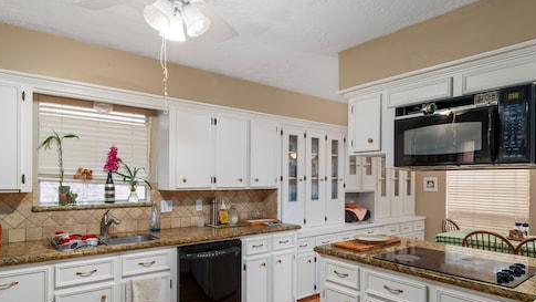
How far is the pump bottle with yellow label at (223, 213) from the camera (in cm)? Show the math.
Opposite edges: (223, 199), (224, 225)
Real size ≈ 28.5 cm
Apparent size = √((224 − 223)² + (225 − 199)²) = 26 px
Focal length ≈ 340 px
Distance = focal length × real size ÷ apparent size = 340 × 28.5 ÷ 26 = 372.7 cm
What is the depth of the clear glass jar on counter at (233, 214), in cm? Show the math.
Opposite edges: (232, 203), (233, 225)
Real size ≈ 24.5 cm
Apparent size = √((233 − 232)² + (225 − 203)²) = 22 px
Distance = focal length × real size ÷ apparent size = 340 × 24.5 ÷ 22 = 378.6 cm
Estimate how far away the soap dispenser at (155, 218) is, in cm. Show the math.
Opposite edges: (155, 200), (155, 232)
Real size ≈ 31.4 cm
Apparent size = 232 − 200 = 32 px
Distance = focal length × real size ÷ apparent size = 340 × 31.4 ÷ 32 = 333.6 cm
